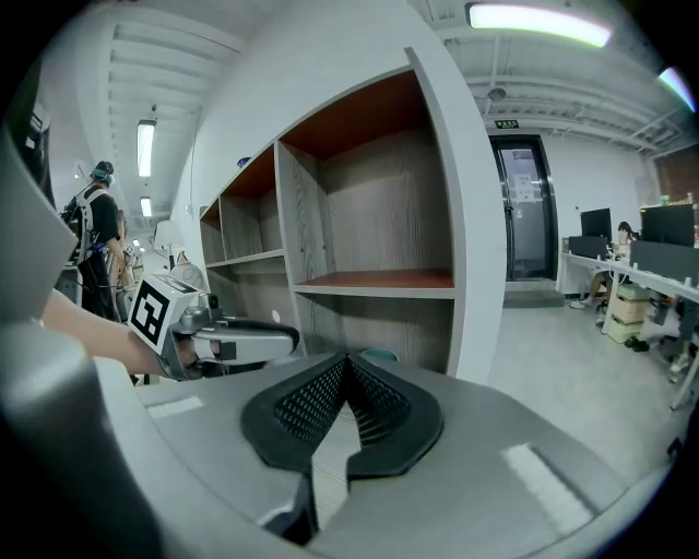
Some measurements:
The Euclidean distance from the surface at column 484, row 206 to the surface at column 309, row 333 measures 0.385 metres.
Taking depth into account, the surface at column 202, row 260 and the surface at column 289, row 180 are 0.658 metres apart.
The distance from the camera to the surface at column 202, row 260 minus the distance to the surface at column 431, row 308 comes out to 0.307 metres.
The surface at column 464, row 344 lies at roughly 0.267 metres from the camera.
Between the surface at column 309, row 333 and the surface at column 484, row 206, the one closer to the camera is the surface at column 484, row 206.
